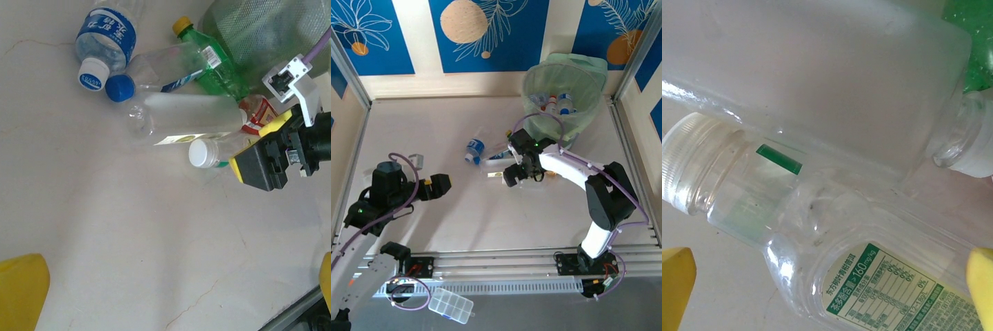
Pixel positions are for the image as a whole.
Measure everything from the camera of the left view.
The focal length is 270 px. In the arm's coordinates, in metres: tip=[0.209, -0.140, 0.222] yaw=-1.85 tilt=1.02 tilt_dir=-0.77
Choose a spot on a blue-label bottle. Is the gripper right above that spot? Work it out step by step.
Blue-label bottle: pixel (106, 31)
Spot straight below the gripper: (46, 276)
Offset right in the image ≈ 0.004 m
Offset up in the image ≈ 0.247 m
Image right, in the arm's axes = (cos(yaw), sin(yaw)) = (cos(-1.85), sin(-1.85)) = (-0.276, -0.961)
Image up, in the arm's axes = (-sin(yaw), cos(yaw)) = (0.961, -0.276)
Move = offset right * image right + offset up * image up = 0.004 * (-0.276, -0.961) + 0.247 * (0.961, -0.276) = (0.236, -0.072) m
New position = tip + move = (0.209, -0.140) + (0.236, -0.072) = (0.445, -0.212) m
Length of the move = sqrt(0.236^2 + (-0.072)^2) = 0.247 m
Lined up (within 0.02 m)? 0.247 >= 0.02, so no
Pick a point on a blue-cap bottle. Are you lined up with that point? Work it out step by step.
Blue-cap bottle: pixel (165, 69)
Spot straight below the gripper: (46, 276)
Offset right in the image ≈ 0.089 m
Offset up in the image ≈ 0.248 m
Image right, in the arm's axes = (cos(yaw), sin(yaw)) = (cos(-1.85), sin(-1.85)) = (-0.276, -0.961)
Image up, in the arm's axes = (-sin(yaw), cos(yaw)) = (0.961, -0.276)
Move = offset right * image right + offset up * image up = 0.089 * (-0.276, -0.961) + 0.248 * (0.961, -0.276) = (0.214, -0.154) m
New position = tip + move = (0.209, -0.140) + (0.214, -0.154) = (0.423, -0.294) m
Length of the move = sqrt(0.214^2 + (-0.154)^2) = 0.264 m
Lined up (within 0.02 m)? 0.264 >= 0.02, so no
